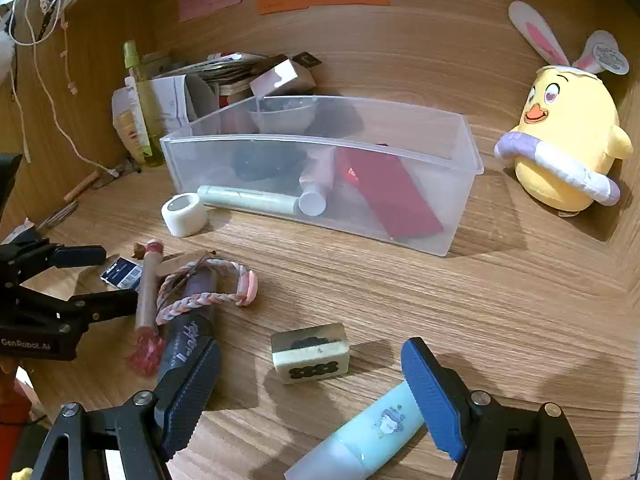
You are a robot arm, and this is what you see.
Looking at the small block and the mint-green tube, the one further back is the small block.
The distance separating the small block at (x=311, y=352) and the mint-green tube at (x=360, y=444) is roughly 2 inches.
